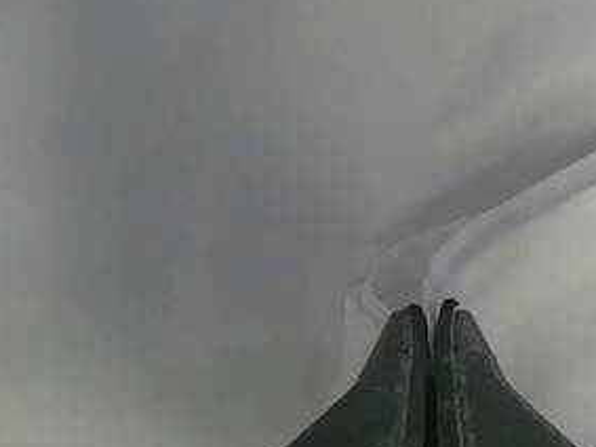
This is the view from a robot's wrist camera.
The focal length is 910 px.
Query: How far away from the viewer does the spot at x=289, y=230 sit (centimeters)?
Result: around 15.7 cm
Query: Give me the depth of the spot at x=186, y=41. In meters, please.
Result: around 0.139 m
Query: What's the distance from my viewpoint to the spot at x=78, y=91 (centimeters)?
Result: around 13.5 cm
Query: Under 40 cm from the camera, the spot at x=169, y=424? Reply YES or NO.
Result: YES
